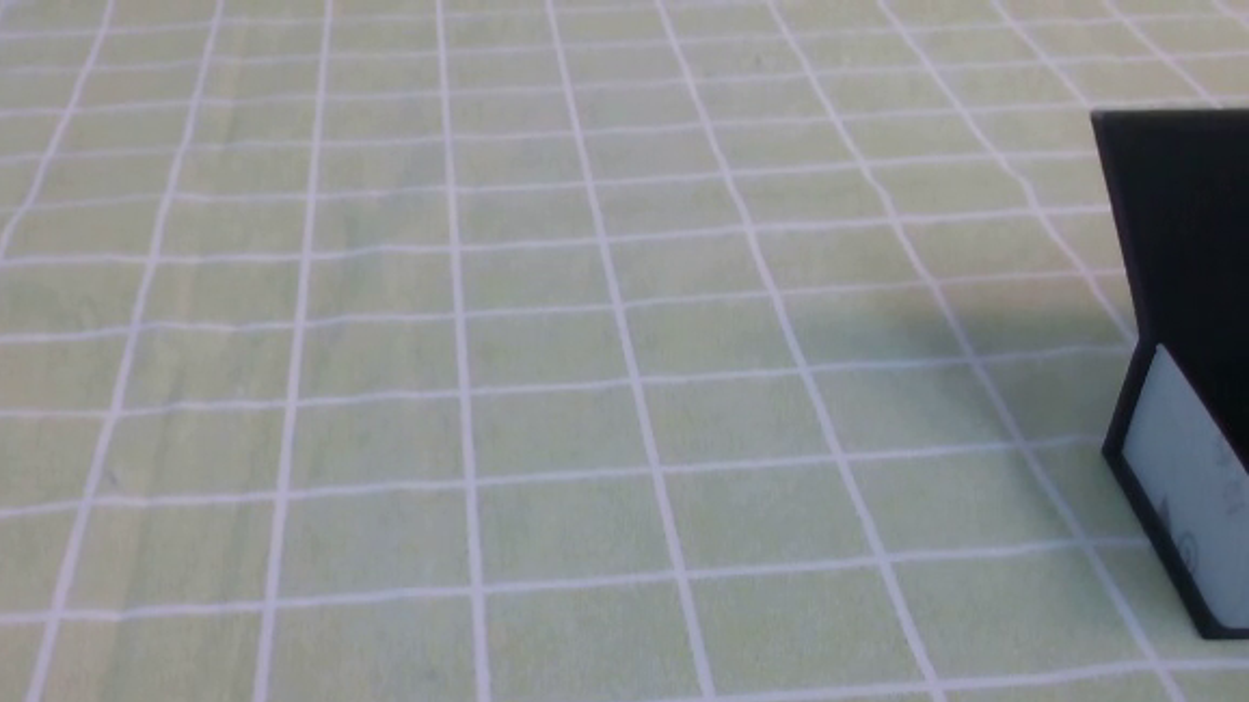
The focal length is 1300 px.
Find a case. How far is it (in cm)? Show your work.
Location: (1183, 325)
Endpoints: (1170, 111), (1170, 577)
Span in the image = 577 − 111 = 466 px
Actual span ≈ 11.1 cm
Depth = focal length × actual span ÷ span in the image = 1300 × 11.1 ÷ 466 = 31.0 cm
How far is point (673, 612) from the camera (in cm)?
31.2
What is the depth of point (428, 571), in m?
0.324
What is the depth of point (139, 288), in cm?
42.1
